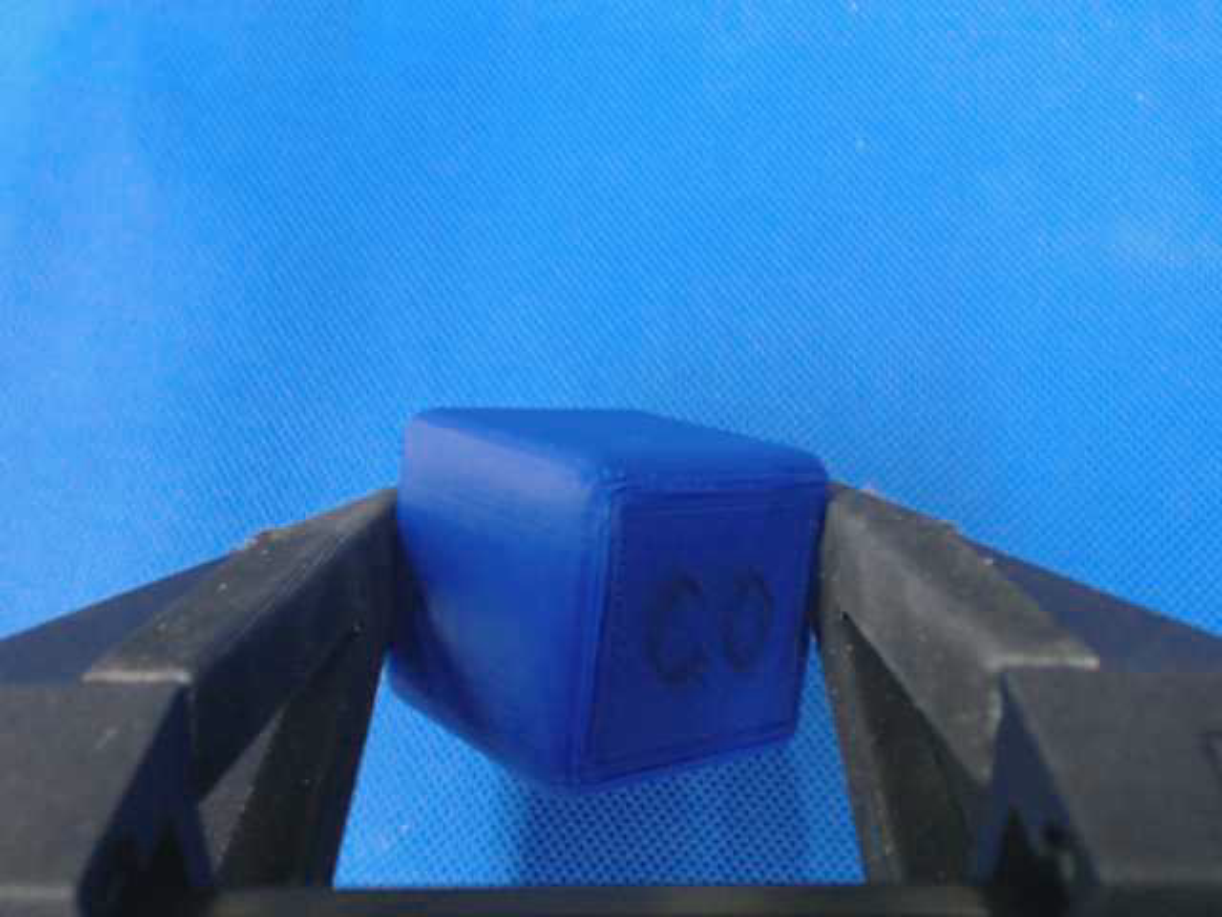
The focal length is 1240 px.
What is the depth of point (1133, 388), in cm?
19.1
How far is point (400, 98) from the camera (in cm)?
21.3
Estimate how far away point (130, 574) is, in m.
0.191
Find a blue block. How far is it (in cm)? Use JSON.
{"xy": [600, 593], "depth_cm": 12.3}
